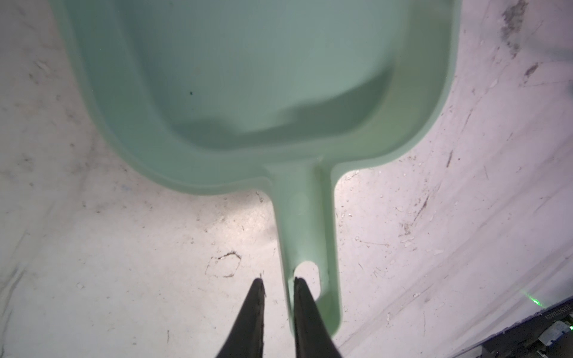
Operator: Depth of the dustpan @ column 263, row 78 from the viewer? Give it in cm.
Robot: Approximately 9.8 cm
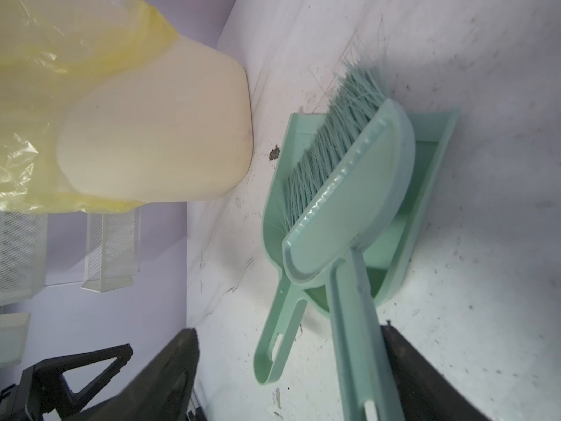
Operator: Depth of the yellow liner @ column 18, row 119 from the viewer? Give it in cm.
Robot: Approximately 19.0 cm
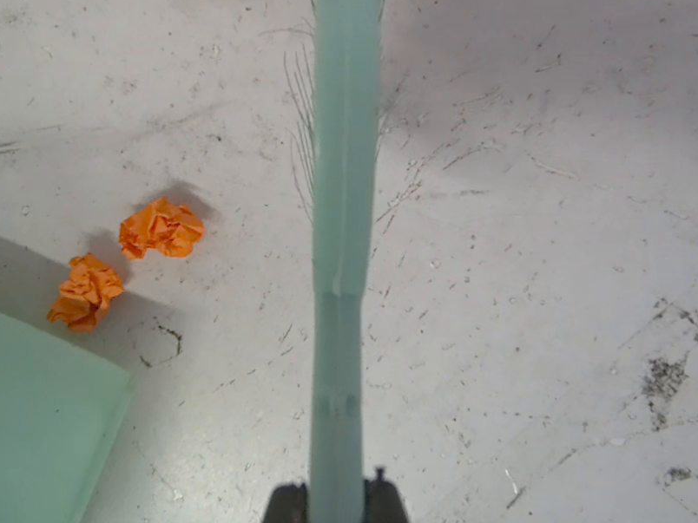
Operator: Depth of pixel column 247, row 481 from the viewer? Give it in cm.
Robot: Approximately 26.9 cm
